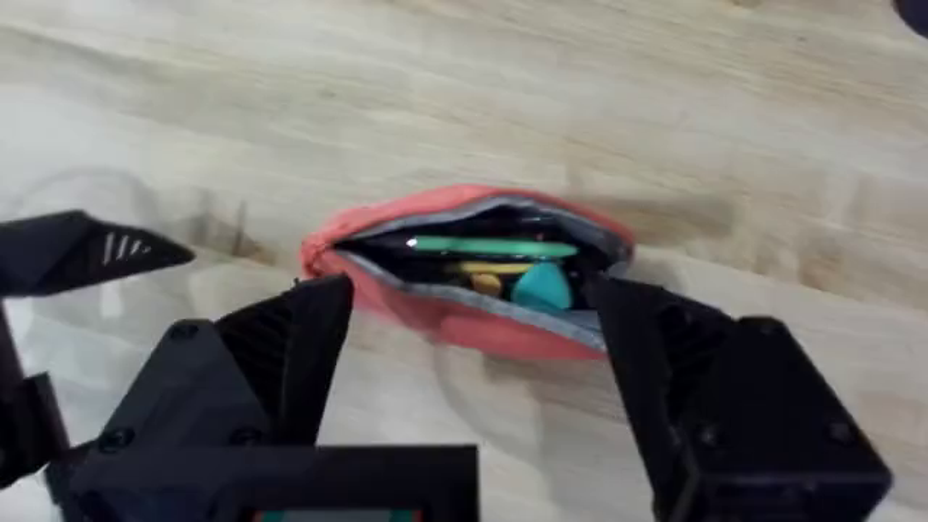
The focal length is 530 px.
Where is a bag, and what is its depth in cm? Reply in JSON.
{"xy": [408, 284], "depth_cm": 32.6}
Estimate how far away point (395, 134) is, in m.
0.418
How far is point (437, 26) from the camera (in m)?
0.416
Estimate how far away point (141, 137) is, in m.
0.436
